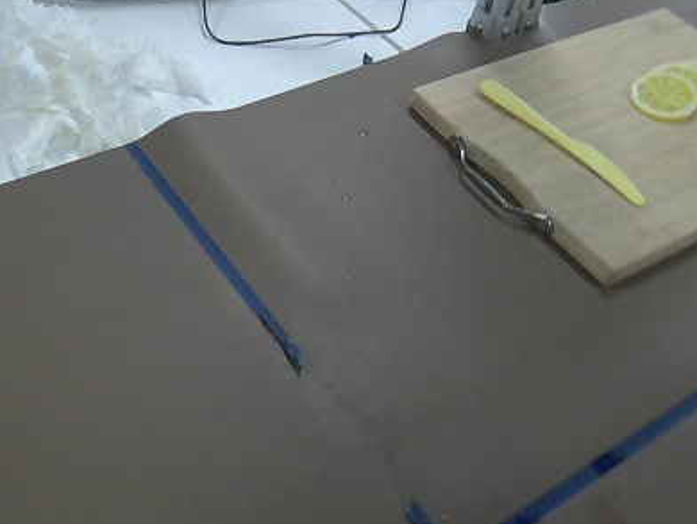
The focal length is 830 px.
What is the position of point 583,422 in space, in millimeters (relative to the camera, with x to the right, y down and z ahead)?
(147, 101, 533)

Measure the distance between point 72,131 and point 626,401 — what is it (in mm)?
535

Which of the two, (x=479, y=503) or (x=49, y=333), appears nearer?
(x=479, y=503)

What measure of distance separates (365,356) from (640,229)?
243 millimetres

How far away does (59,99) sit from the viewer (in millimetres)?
777

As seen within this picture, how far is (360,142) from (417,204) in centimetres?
8.2

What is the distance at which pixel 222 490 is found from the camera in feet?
1.519

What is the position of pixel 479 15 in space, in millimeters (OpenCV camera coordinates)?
(124, -234, 809)

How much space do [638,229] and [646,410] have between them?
15.3cm

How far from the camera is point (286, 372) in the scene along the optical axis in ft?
1.725

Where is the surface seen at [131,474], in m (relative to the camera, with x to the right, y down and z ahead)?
(-0.123, 0.121, 0.461)

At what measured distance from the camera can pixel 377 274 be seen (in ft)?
1.954

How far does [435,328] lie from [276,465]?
0.153 metres

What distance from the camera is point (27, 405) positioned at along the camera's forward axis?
481mm

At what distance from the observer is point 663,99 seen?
0.753 meters

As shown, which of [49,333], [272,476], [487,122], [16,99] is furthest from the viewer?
[16,99]

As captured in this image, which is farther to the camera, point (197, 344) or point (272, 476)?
point (197, 344)

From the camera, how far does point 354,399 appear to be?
519mm

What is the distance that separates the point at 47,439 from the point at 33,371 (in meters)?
0.050

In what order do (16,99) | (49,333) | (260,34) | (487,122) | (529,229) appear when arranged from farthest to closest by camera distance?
(260,34) > (16,99) > (487,122) > (529,229) > (49,333)

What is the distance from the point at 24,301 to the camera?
534 millimetres

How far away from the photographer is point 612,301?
2.002 feet

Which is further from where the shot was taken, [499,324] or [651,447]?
[499,324]
